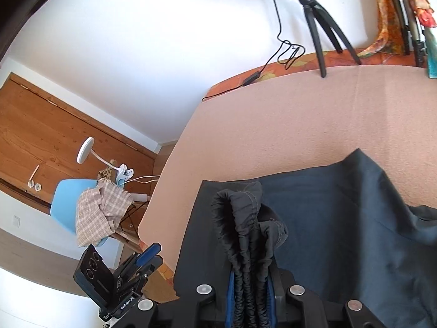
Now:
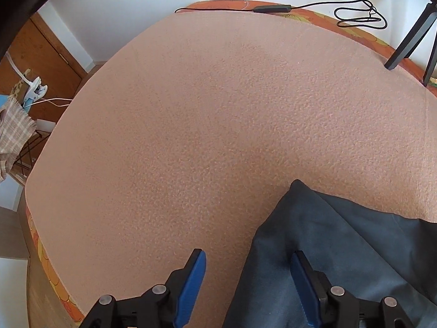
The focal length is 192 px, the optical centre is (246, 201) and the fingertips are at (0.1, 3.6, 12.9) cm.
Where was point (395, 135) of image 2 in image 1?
[323, 123]
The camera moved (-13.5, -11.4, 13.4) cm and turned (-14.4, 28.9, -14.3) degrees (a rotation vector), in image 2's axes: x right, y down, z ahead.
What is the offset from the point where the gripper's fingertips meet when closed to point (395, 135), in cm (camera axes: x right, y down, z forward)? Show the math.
Same point in image 1: (323, 123)
Lens distortion: too large to triangulate
Depth ≈ 14.8 cm
Right of the camera ≈ 15.8 cm
Down from the camera ≈ -6.9 cm
Offset = (right, down, depth) - fingertips = (15.8, -6.9, 14.8) - (0.1, 3.6, 12.9) = (15.7, -10.5, 1.9) cm
If I closed now, would that point be between the fingertips? no
